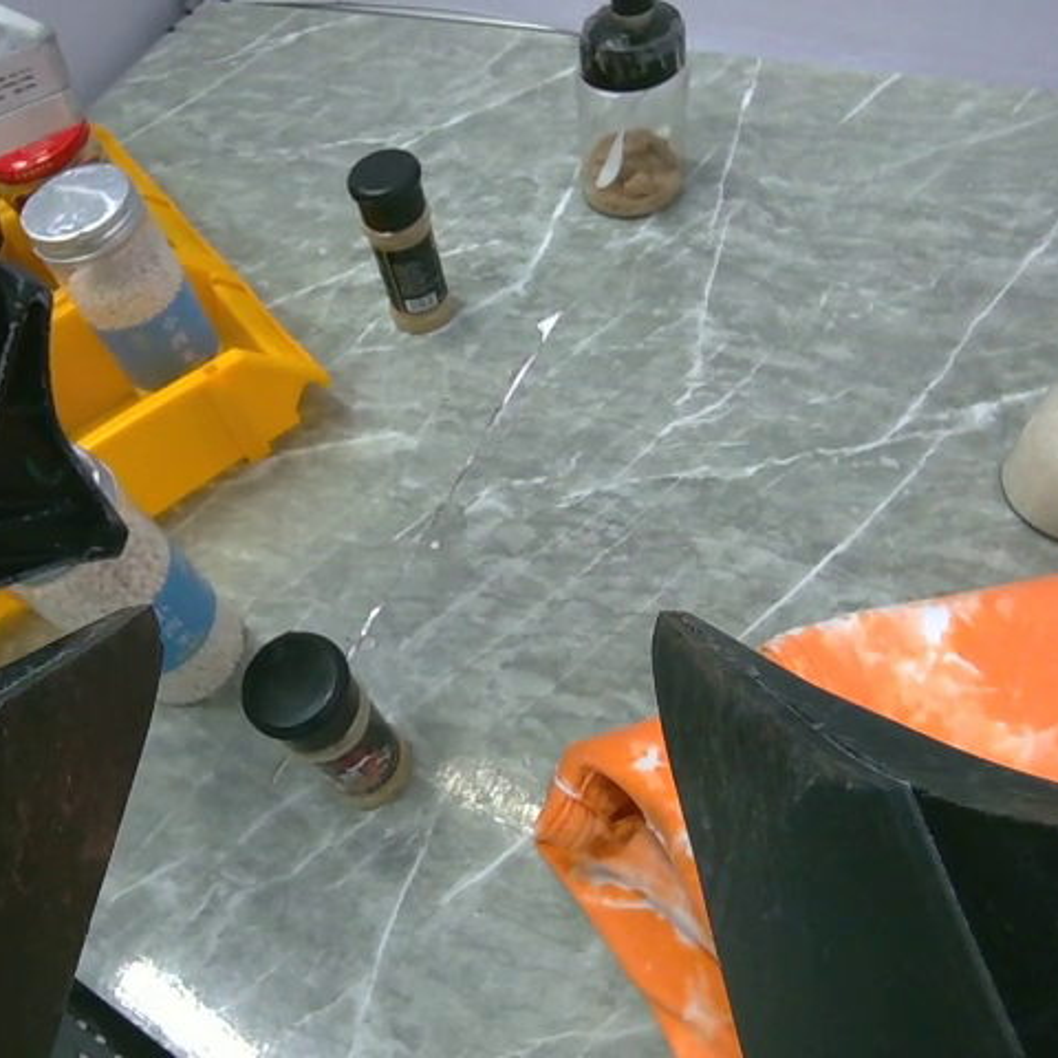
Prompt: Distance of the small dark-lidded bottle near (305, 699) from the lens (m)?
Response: Depth: 0.307 metres.

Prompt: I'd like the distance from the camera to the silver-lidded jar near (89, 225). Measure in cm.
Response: 40.7 centimetres from the camera.

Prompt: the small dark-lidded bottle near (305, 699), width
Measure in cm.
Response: 3.3 centimetres or so.

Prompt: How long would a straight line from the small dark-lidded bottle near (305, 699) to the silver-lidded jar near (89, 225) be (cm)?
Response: It comes to 25.5 centimetres.

